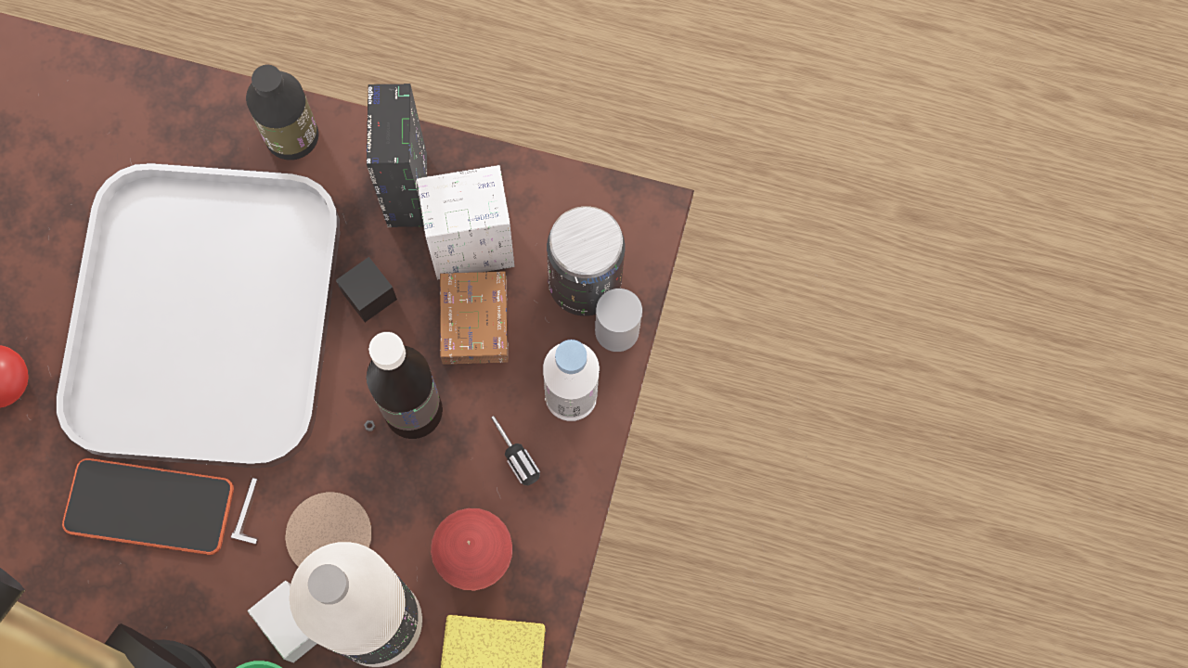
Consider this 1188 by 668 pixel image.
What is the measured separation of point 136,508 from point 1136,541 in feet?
5.142

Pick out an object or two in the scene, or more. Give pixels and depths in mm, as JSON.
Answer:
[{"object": "cylinder", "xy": [618, 319], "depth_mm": 1450}, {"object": "bottle", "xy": [403, 387], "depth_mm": 1329}]

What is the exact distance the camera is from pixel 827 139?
247.9cm

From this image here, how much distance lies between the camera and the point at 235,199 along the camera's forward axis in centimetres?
155.3

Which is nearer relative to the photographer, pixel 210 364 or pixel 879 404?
pixel 210 364

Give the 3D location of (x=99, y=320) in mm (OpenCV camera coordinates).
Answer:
(-516, -14, 1512)

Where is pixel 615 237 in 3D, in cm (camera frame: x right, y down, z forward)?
(2.1, -9.4, 141.0)

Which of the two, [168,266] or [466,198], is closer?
[466,198]

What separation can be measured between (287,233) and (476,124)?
97.5 centimetres

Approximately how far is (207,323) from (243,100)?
0.845 feet

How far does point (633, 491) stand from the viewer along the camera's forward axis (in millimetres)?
2299

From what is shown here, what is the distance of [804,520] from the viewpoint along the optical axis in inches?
90.17

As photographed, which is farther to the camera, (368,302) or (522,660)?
(368,302)

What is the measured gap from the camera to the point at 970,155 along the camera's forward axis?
97.44 inches

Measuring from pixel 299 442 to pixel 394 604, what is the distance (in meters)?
0.300

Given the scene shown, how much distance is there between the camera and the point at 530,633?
139.1cm

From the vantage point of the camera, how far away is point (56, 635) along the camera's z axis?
1156mm

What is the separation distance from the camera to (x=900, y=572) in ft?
7.444
